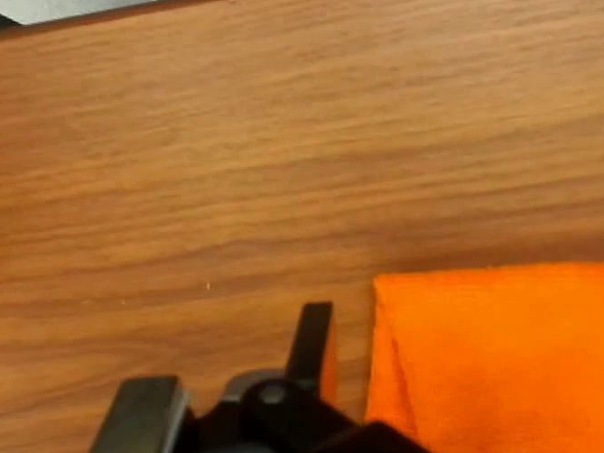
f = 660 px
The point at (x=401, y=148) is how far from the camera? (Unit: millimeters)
248 millimeters.
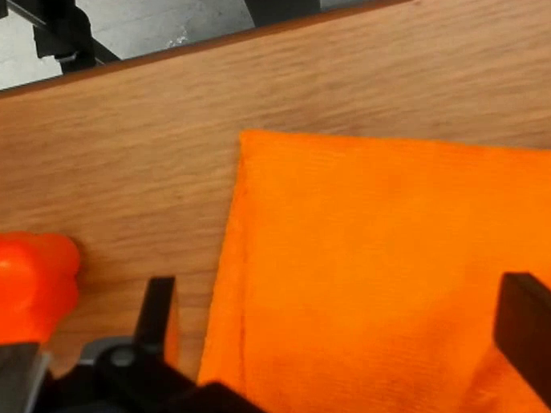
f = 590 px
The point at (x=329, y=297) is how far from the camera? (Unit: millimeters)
229 millimeters.
